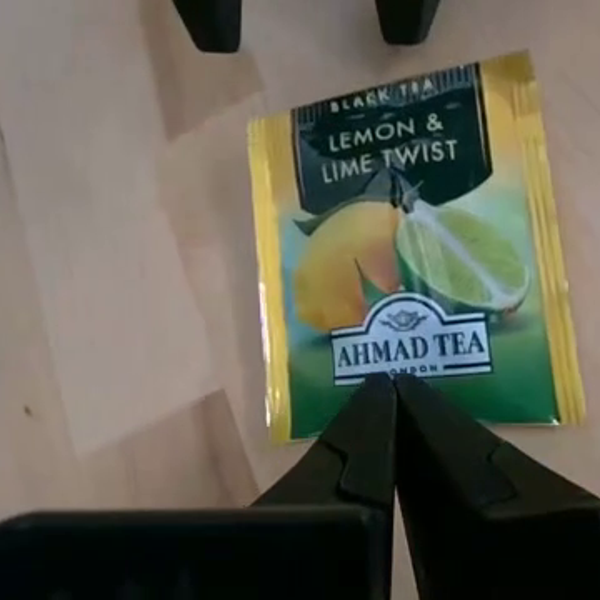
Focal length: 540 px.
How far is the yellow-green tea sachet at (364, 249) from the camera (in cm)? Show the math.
Actual size ≈ 6.6 cm
Endpoints: (258, 257), (558, 237)
Size in pixels = √((558 - 258)² + (257 - 237)²) = 301 px
Depth = focal length × actual size / size in pixels = 540 × 6.6 / 301 = 11.8 cm
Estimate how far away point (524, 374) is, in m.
0.104
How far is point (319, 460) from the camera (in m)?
0.068
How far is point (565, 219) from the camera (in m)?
0.112
